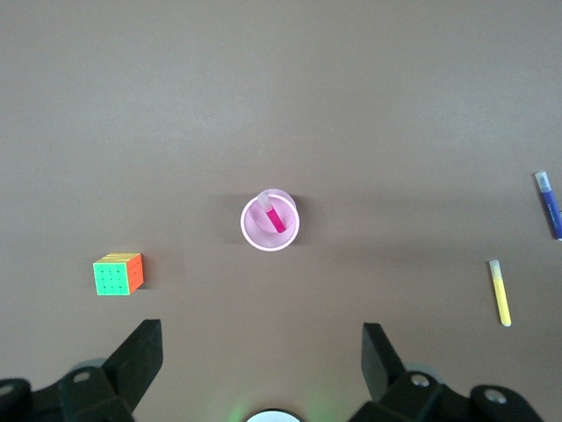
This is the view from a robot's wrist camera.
**How far does the pink cup near 255,239 lie from the point of view of this shot in cm? Reply in plain English.**
The pink cup near 255,239 lies at roughly 55.2 cm from the camera.

**How much is the distance from the pink cup near 255,239 to the pink marker near 275,218 in cm? Reply in plain English.**
In the real scene, the pink cup near 255,239 and the pink marker near 275,218 are separated by 5.0 cm, point to point.

**Compute the depth of the pink marker near 275,218 in camera coordinates. Answer in cm. Reply in plain English.**
The z-distance from the camera to the pink marker near 275,218 is 57.4 cm.

**How much depth separates the point at 540,149 from the point at 322,374 in cm? Reply in plain English.**
From the camera, the point at 322,374 is more distant than the point at 540,149 by 9.6 cm.

**How far are the point at 255,152 and the point at 300,196 from each other in cm? Reply in plain English.**
The distance of the point at 255,152 from the point at 300,196 is about 11.1 cm.

**What's the z-distance of the point at 255,152 from the camera in cm? Reply in plain English.**
By my estimate, the point at 255,152 is 60.1 cm from the camera.

**What depth would a depth sensor at the camera report for the point at 335,41 in cm? Reply in plain English.**
From the viewpoint of this photo, the point at 335,41 is 56.2 cm away.

**Depth reading at the point at 474,316 in cm? Reply in plain English.**
The camera sees the point at 474,316 at a depth of 64.2 cm.

